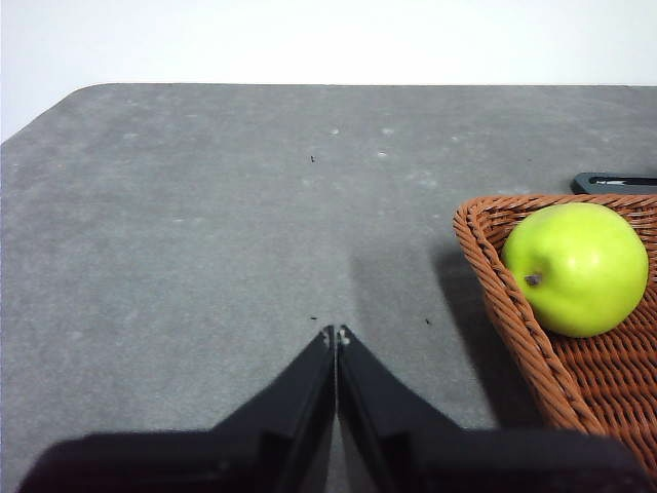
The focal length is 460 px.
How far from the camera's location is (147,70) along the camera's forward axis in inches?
27.73

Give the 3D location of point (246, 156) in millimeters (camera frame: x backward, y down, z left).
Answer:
(-506, -98, 97)

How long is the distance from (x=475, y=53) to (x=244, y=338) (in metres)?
0.64

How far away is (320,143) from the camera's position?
1.793ft

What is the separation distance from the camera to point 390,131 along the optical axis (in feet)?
1.91

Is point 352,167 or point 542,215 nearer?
point 542,215

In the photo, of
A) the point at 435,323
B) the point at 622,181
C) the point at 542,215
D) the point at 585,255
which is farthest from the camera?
the point at 622,181

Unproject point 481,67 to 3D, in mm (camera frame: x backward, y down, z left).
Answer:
(-747, -287, -232)

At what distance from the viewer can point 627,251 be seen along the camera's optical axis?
237 millimetres

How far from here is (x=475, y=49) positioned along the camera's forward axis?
73.1cm

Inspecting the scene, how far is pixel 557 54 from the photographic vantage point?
2.441ft

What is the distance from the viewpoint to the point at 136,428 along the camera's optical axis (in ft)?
0.76

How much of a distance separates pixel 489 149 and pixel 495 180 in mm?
83

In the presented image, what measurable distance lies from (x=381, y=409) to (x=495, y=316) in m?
0.17

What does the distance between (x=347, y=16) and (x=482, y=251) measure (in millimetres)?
552

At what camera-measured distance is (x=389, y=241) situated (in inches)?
14.85

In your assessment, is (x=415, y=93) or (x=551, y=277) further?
(x=415, y=93)
